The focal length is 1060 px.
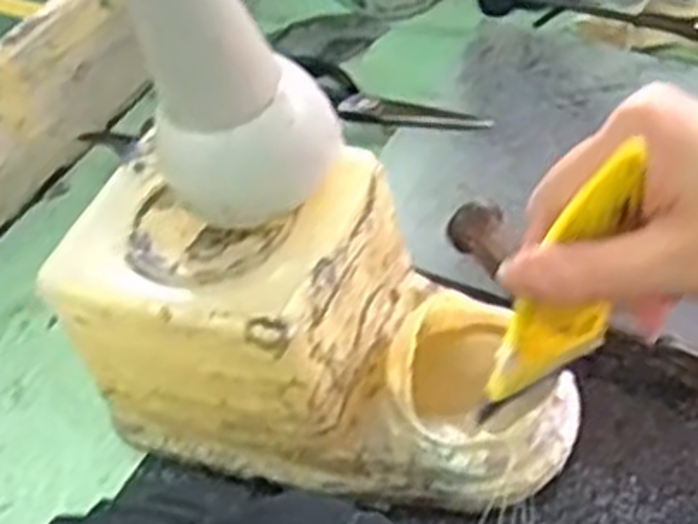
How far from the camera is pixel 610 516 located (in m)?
0.423

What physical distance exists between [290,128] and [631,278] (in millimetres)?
144

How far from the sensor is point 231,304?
0.381 metres

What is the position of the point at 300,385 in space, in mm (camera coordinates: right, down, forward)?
(-18, 45, 393)

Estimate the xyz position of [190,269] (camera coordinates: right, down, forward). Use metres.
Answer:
(-0.059, 0.003, 0.406)

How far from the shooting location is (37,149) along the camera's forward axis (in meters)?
0.611

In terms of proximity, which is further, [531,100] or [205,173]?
[531,100]

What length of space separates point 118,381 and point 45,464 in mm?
102

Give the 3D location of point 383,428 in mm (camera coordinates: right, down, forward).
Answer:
(14, 67, 426)

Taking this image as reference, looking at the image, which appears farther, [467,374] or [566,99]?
[566,99]

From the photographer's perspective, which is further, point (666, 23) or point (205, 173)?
point (666, 23)

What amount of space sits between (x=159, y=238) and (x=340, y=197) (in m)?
0.073

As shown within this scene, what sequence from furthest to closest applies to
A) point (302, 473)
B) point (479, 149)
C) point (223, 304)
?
point (479, 149) > point (302, 473) > point (223, 304)

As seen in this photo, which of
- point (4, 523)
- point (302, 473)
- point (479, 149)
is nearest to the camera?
point (302, 473)

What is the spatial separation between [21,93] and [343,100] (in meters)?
0.177

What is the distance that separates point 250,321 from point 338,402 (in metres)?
0.060

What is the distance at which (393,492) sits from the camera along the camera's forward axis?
42.4cm

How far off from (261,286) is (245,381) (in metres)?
0.040

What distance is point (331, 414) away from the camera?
41.3cm

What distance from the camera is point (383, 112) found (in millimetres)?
600

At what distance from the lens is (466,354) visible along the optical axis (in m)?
0.450

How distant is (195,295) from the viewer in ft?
1.279

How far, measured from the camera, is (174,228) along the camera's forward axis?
1.391 ft
